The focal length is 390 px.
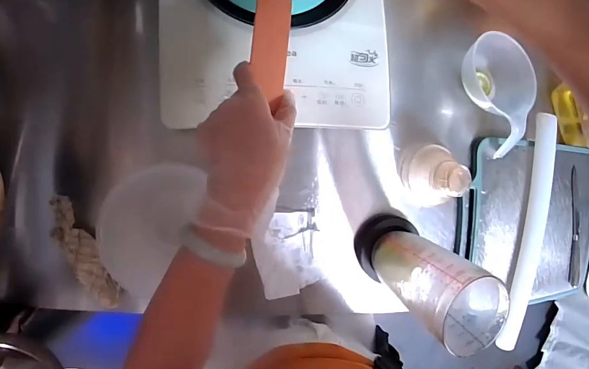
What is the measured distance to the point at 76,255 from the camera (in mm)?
440

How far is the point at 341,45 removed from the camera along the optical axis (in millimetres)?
463

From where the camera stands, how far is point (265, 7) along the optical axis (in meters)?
0.354

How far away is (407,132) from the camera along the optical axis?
0.549 m

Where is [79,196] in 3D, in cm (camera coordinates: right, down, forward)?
(-43.2, 1.5, 70.9)

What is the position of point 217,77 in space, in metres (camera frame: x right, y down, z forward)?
(-0.084, -0.124, 0.433)

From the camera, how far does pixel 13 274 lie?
58.2cm

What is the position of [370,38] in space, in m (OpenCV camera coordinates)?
(0.101, -0.186, 0.469)

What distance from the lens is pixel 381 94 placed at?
47.7cm

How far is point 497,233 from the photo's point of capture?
57.4 centimetres

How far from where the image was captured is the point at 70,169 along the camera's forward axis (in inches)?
27.53

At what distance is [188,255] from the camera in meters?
0.322
